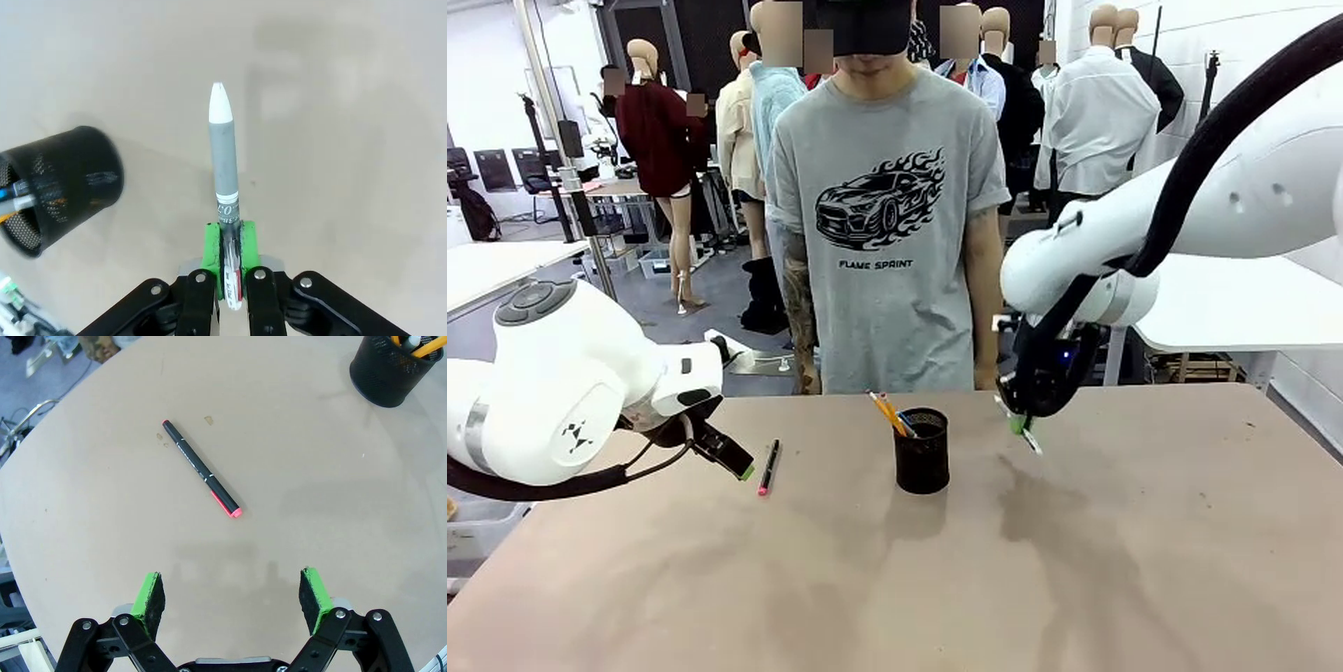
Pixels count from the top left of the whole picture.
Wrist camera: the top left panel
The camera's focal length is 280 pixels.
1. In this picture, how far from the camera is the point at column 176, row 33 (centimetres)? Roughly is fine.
19
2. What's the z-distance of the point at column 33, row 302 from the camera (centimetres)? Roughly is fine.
38
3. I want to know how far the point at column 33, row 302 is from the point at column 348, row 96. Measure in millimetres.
561
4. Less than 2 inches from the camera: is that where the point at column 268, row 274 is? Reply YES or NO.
NO
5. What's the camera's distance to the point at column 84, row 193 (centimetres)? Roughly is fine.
19
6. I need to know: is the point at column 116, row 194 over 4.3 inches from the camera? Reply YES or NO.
YES
